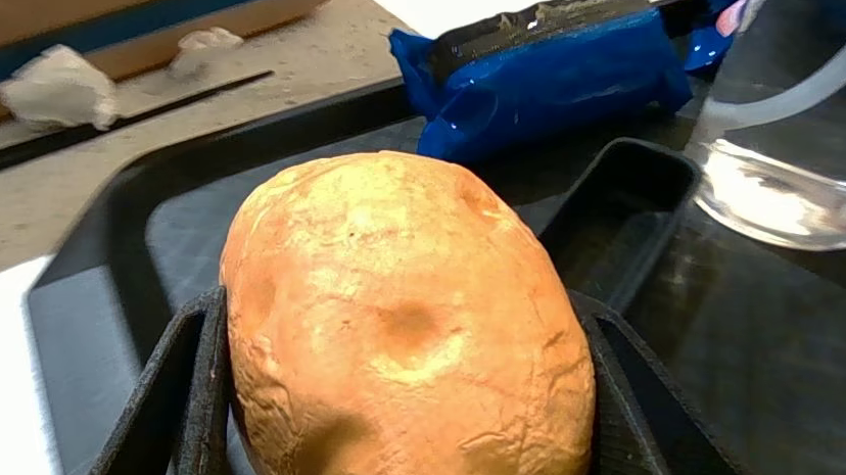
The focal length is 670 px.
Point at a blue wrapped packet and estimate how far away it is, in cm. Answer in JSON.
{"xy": [547, 76], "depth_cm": 22.4}
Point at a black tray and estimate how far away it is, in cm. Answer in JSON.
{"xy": [811, 372], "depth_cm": 18.7}
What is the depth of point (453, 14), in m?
0.319
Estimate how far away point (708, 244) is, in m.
0.216
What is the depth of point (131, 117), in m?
0.284
